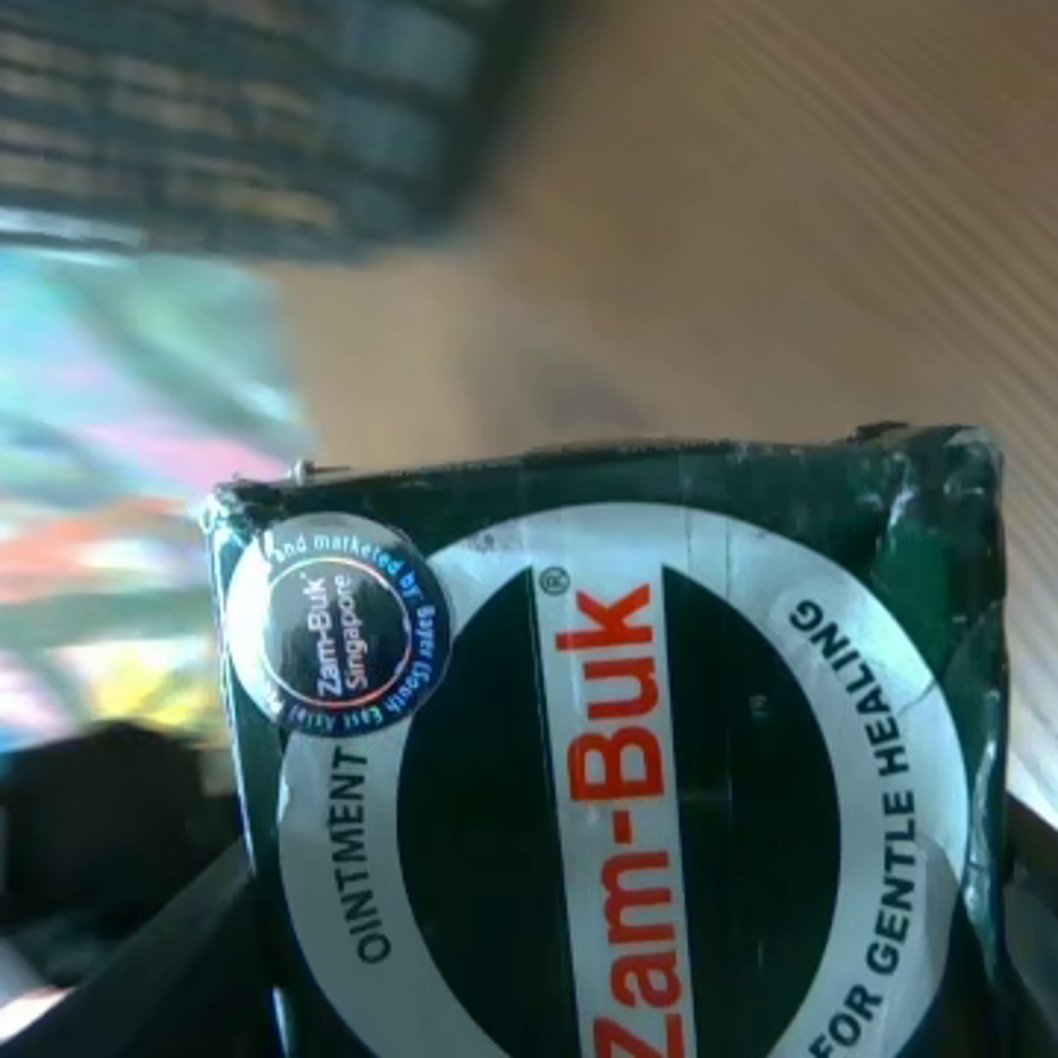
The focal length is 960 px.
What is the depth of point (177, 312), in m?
0.834
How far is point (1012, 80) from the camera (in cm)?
20.0
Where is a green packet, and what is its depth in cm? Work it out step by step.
Position in the image: (618, 665)
Edge pixels: (238, 778), (1004, 736)
Apparent size = √((1004 − 238)² + (778 − 736)²) = 767 px
Physical size ≈ 6.0 cm
Depth = focal length × physical size ÷ apparent size = 960 × 6.0 ÷ 767 = 7.5 cm
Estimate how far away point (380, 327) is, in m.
0.524
